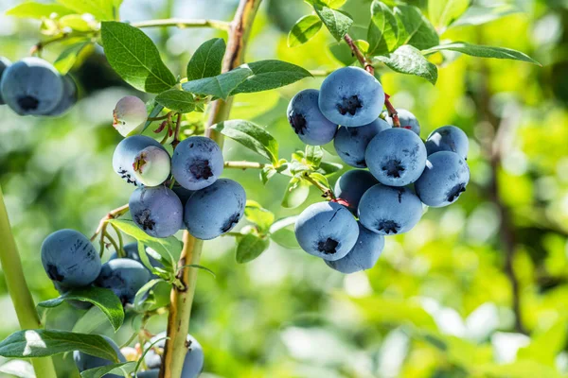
For my lab report, what is the width of the pale green berry seen at [130, 115] in centimeters? Tell me briefly.
Answer:
I'd estimate 0.9 centimeters.
Measured side to side, is the blue berry cluster seen at [385, 171] larger than 10 centimeters?
Answer:
No.
Give the depth of the blue berry cluster seen at [385, 171] relative to the camera. (Unit: centimeters) Tell me briefly.
Answer:
Looks like 26.2 centimeters.
How far apart, point to point, are the green leaf seen at [483, 51] and the blueberry seen at [351, 97] in centimeters? Tell me briefly.
Answer:
My estimate is 3.9 centimeters.
I want to know how far the blueberry seen at [351, 97] is from the camera. (Unit: centimeters) Tell me briefly.
Answer:
Looks like 25.2 centimeters.
I'm curious how wide the blueberry seen at [351, 97] is. (Unit: centimeters) Tell me briefly.
Answer:
1.6 centimeters or so.
